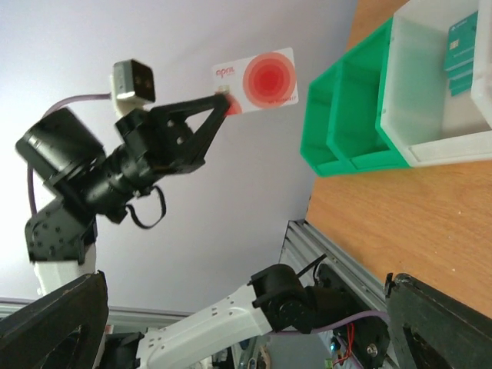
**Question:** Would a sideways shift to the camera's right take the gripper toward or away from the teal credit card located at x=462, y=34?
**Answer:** Toward.

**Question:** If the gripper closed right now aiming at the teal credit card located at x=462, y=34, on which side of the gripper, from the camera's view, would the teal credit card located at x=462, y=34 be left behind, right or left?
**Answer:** Right.

